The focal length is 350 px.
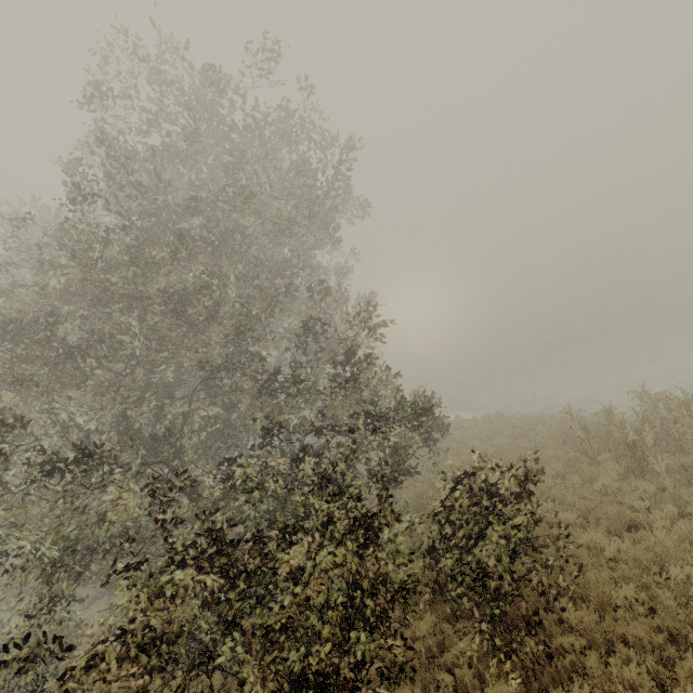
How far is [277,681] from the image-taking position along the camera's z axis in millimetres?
3867

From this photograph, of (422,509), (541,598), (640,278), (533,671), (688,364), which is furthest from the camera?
(640,278)

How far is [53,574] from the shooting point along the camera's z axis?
5.62 meters

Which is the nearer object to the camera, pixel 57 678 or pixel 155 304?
pixel 57 678

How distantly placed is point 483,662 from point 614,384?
25325 mm

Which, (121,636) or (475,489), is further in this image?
(475,489)

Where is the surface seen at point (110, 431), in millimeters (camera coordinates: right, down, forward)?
(-5517, 1991, 8117)

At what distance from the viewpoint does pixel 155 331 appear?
760 centimetres

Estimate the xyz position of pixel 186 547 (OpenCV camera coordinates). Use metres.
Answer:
(-2.23, 2.81, 4.84)

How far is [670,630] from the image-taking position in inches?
222

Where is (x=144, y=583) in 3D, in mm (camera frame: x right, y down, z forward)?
(-2150, 2519, 3689)

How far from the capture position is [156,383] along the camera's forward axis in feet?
30.5

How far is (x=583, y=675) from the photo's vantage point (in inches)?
225

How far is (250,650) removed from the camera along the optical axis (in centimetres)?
465

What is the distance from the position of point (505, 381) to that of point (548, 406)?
24.2m

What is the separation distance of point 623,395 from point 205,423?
23.8 m

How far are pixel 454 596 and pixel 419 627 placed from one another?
1208 mm

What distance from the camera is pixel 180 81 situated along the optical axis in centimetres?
897

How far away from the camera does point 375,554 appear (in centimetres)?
466

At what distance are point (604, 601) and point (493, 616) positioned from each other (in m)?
2.16

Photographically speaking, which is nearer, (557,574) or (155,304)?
(155,304)

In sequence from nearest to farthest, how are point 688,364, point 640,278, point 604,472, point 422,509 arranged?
1. point 604,472
2. point 422,509
3. point 688,364
4. point 640,278
